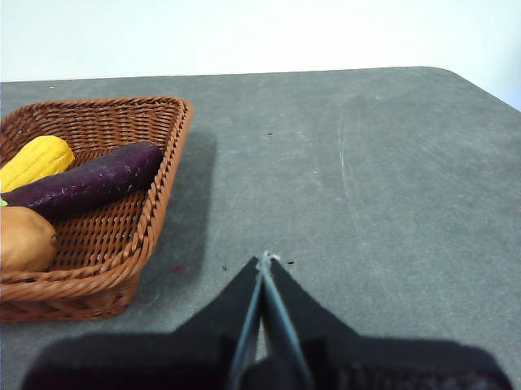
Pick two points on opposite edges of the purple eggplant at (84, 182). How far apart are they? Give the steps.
True size ≈ 3.8 cm
Endpoints: (78, 166), (94, 207)
Size in the image = sqrt((94 - 78)^2 + (207 - 166)^2) = 44 px
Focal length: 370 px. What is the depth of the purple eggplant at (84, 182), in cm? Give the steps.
Depth = focal length * true size / size in the image = 370 * 3.8 / 44 = 32.0 cm
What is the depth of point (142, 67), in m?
0.694
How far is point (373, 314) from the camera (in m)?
0.256
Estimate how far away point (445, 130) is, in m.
0.493
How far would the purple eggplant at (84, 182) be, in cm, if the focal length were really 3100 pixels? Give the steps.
Depth = focal length * true size / size in the image = 3100 * 3.8 / 44 = 267.7 cm
